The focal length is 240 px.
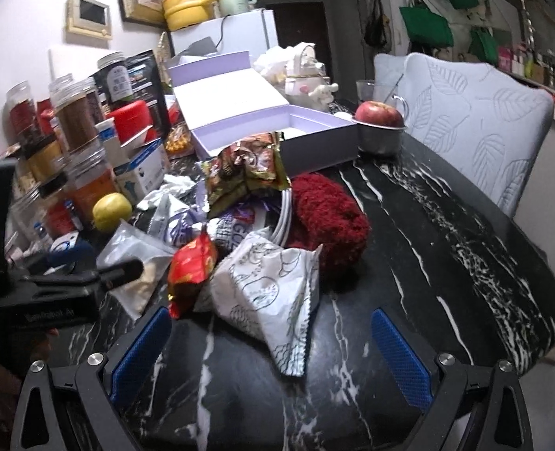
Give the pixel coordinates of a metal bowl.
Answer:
[381, 141]

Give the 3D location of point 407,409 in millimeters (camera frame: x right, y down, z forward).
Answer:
(80, 110, 99)

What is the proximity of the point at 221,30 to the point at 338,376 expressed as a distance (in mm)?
1299

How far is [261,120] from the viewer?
0.480m

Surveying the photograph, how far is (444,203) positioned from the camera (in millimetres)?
247

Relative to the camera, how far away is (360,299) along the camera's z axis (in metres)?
0.170

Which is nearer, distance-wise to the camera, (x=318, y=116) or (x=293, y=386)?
(x=293, y=386)

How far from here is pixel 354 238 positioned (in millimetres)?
168

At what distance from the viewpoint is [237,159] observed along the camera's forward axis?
200 millimetres

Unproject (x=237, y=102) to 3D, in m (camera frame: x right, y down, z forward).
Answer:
(-0.085, -0.271, 0.480)

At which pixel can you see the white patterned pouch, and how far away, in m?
(272, 293), 0.139 m

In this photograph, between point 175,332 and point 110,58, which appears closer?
point 175,332

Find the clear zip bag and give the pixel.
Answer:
[140,254]

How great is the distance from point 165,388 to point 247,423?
0.208 feet

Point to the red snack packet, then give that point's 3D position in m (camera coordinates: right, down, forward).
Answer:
(192, 269), at (-0.058, 0.030, 0.155)

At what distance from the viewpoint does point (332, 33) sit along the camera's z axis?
2.849m

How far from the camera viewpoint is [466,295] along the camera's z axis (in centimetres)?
15.0

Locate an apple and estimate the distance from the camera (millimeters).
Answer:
(379,114), 308 millimeters

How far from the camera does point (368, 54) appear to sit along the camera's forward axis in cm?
230.7

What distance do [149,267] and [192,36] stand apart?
1202 mm

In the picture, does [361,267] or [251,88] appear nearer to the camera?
[361,267]

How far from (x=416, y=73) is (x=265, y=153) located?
587mm

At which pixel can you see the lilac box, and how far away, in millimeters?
(276, 123), 498 millimeters
